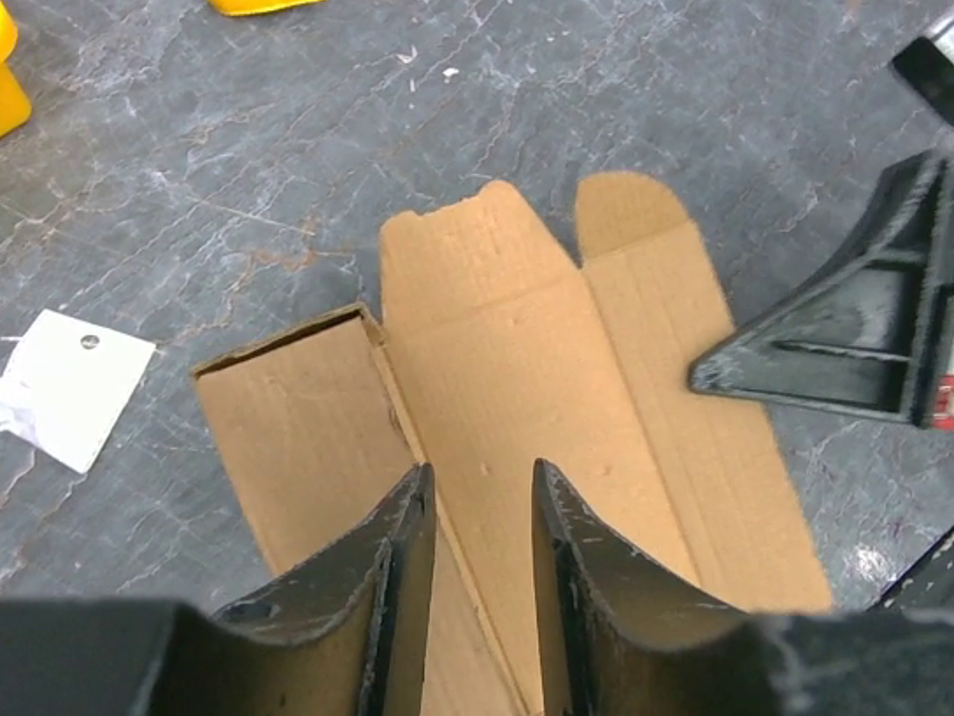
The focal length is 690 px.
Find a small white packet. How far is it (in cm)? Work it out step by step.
Position in the image: (65, 386)
Opposite edges: (37, 447), (85, 324)
Size in the image = sqrt((85 - 37)**2 + (447 - 324)**2) = 132 px
Physical size ~ 5.7 cm
Depth = focal length * physical size / size in the image = 690 * 5.7 / 132 = 29.8 cm
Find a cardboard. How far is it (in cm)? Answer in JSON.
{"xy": [509, 357], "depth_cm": 27.6}
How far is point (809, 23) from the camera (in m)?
0.426
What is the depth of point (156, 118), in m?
0.339
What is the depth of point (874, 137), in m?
0.411
